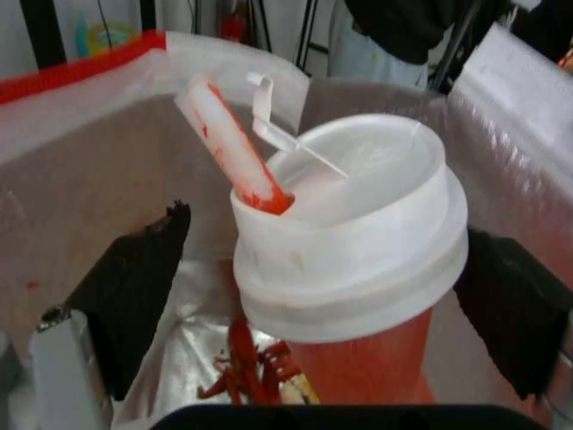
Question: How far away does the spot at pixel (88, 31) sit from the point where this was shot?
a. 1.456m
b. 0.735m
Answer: b.

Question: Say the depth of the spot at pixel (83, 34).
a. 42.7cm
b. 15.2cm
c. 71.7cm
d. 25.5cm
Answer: c.

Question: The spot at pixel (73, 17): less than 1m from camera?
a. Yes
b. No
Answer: a.

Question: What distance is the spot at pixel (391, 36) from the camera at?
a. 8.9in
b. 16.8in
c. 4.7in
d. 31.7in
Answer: d.

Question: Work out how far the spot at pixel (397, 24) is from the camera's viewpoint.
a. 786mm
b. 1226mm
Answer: a.

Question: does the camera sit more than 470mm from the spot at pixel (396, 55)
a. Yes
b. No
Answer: a.

